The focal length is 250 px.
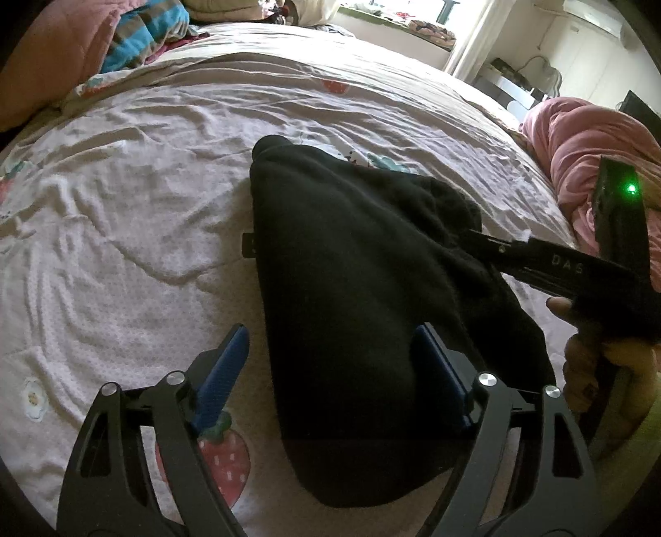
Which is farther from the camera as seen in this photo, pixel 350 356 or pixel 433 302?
pixel 433 302

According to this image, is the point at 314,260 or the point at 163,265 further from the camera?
the point at 163,265

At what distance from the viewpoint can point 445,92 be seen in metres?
0.709

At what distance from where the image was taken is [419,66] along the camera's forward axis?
976 millimetres

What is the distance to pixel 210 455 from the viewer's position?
0.322 feet

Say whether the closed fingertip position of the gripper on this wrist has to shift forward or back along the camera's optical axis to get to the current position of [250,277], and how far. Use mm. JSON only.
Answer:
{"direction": "forward", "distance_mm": 38}

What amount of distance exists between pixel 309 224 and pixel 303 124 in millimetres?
223

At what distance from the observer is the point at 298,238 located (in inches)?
5.27

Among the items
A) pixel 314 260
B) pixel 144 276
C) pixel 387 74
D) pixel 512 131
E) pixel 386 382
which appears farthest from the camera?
pixel 512 131

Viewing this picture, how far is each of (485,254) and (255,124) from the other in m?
0.282

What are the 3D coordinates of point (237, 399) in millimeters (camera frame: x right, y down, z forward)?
(-52, 77, 123)

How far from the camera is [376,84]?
487 mm

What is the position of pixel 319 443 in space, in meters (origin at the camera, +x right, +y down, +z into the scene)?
(-0.004, 0.077, 0.089)

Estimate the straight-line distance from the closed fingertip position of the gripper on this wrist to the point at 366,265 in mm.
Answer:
39

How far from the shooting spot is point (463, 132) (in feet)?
1.377

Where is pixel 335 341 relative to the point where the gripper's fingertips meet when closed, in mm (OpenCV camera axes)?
(3, -2, -25)

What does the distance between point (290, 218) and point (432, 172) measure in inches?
9.74

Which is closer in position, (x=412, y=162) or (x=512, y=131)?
(x=412, y=162)

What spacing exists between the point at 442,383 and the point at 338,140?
0.285 meters

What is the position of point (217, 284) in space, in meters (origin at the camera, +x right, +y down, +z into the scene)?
(-0.076, 0.014, 0.159)

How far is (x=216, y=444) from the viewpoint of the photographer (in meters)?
0.103

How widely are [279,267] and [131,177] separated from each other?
7.62 inches

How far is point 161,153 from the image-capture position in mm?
204

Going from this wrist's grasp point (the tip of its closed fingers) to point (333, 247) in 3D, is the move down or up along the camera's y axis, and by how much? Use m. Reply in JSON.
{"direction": "up", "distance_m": 0.043}

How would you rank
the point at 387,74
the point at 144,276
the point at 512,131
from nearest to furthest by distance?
the point at 144,276
the point at 387,74
the point at 512,131

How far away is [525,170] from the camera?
0.447m

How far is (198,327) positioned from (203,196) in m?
0.111
